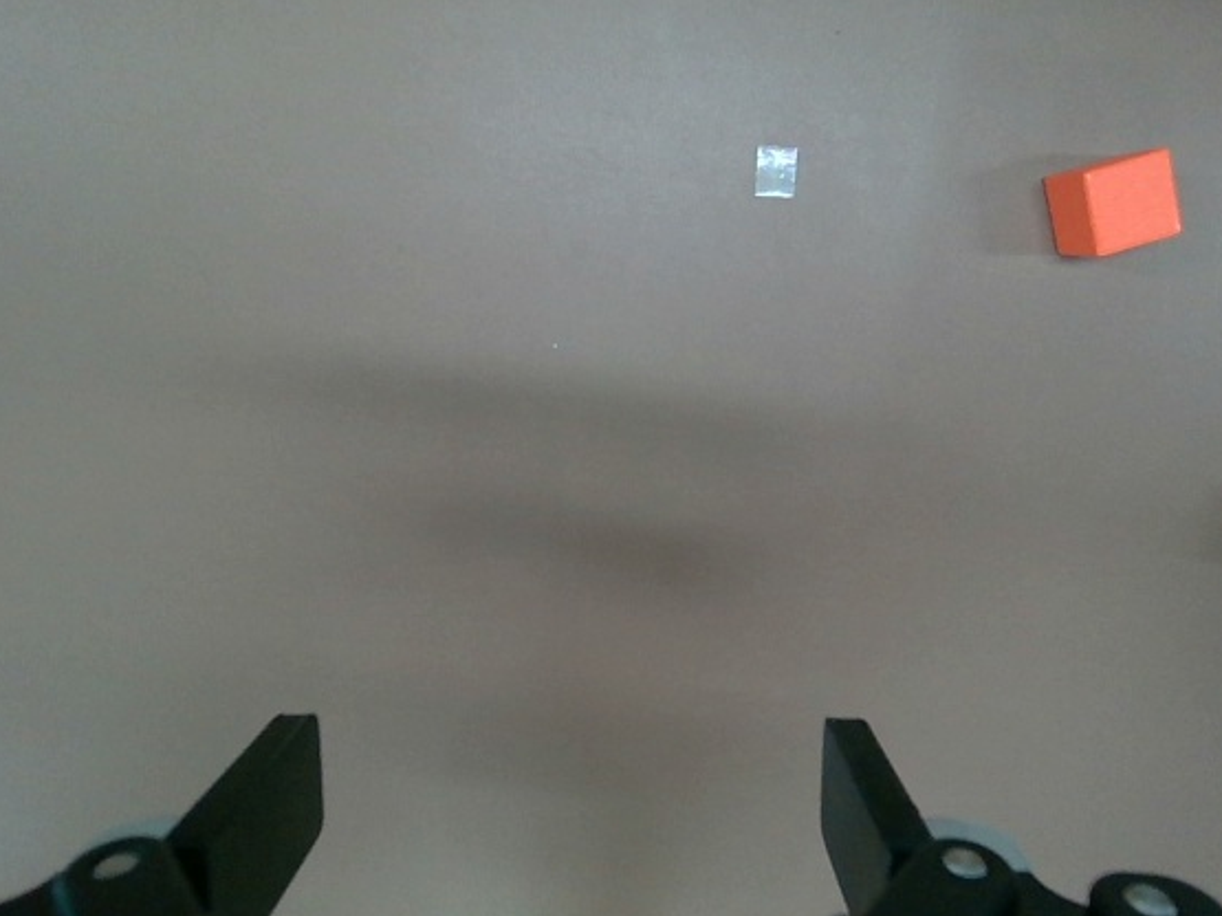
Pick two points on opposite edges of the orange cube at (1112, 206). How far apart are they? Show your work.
Actual size ≈ 5.2 cm
Edge pixels: (1104, 161), (1122, 252)
Size in the image = √((1122 − 1104)² + (252 − 161)²) = 93 px
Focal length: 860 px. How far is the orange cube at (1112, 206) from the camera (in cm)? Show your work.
Distance from the camera = focal length × actual size ÷ size in the image = 860 × 5.2 ÷ 93 = 48.1 cm
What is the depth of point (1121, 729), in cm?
59.6
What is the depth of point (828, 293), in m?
0.53
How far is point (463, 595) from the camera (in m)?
0.57
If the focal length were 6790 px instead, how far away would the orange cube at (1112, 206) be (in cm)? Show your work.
Distance from the camera = focal length × actual size ÷ size in the image = 6790 × 5.2 ÷ 93 = 379.7 cm
